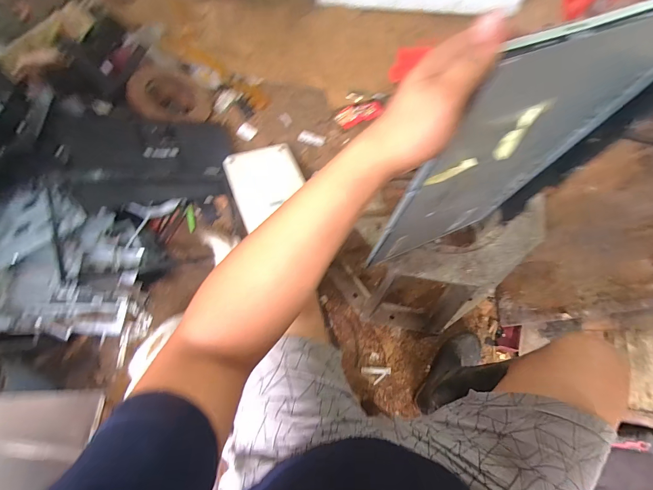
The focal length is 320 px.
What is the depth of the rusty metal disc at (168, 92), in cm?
105.3
